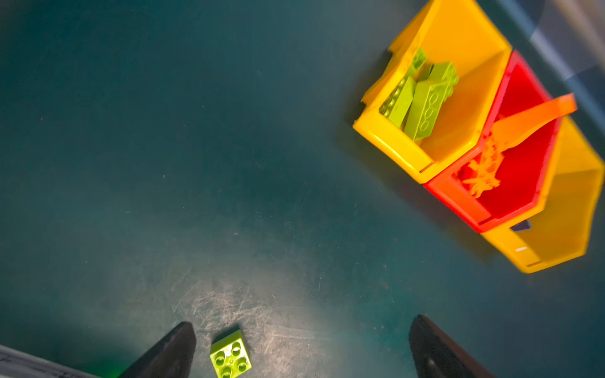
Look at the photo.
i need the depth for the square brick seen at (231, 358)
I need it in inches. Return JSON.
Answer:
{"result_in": 8}
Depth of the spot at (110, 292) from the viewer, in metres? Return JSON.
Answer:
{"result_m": 0.20}
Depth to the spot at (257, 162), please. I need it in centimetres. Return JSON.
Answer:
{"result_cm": 24}
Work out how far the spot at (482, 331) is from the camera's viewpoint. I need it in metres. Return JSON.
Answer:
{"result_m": 0.34}
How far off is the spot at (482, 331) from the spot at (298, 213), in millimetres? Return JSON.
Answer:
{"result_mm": 359}
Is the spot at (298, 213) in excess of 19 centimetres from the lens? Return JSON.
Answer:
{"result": true}
